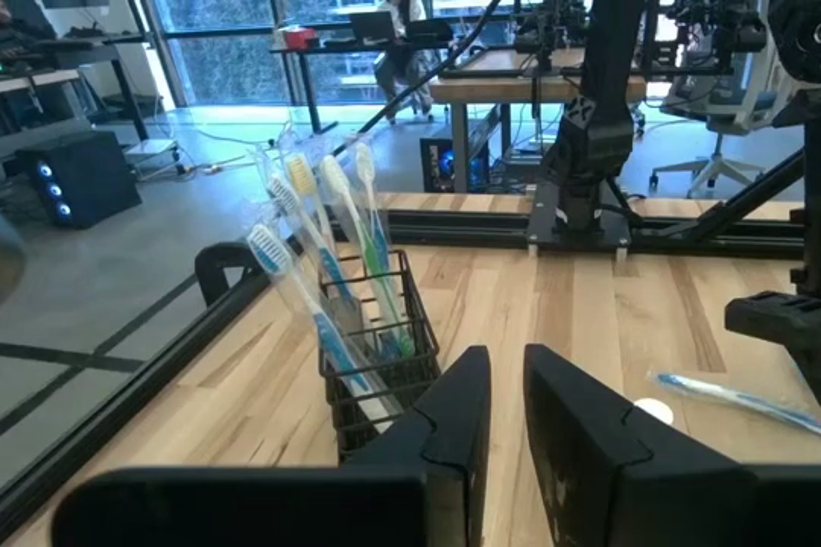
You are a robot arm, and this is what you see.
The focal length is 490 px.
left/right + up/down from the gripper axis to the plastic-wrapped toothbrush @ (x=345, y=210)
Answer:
Shift 106 mm left and 27 mm down.
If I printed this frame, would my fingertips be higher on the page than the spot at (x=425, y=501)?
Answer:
Yep.
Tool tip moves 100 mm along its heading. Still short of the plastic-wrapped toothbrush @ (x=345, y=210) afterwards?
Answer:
yep
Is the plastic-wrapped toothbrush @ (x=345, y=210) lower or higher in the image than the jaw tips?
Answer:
In the image, the plastic-wrapped toothbrush @ (x=345, y=210) appears higher than the jaw tips.
